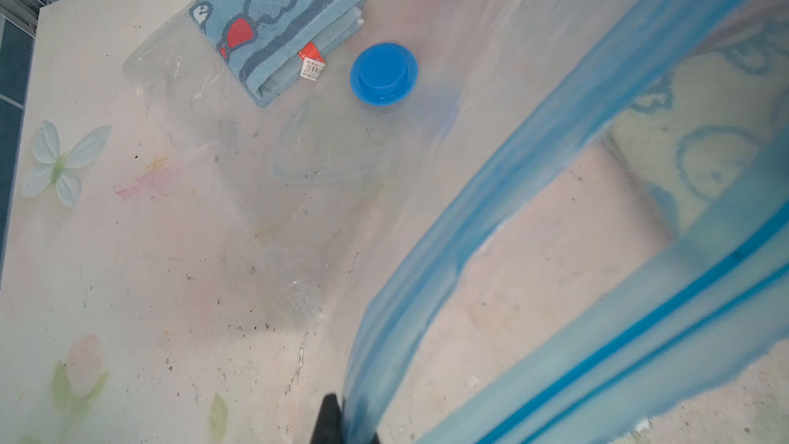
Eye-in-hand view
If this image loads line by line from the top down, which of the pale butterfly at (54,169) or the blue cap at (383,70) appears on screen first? The blue cap.
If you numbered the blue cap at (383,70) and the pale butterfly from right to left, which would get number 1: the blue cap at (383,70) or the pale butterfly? The blue cap.
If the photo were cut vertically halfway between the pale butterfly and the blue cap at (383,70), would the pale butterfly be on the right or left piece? Left.
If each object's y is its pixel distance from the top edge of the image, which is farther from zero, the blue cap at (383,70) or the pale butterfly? The pale butterfly.
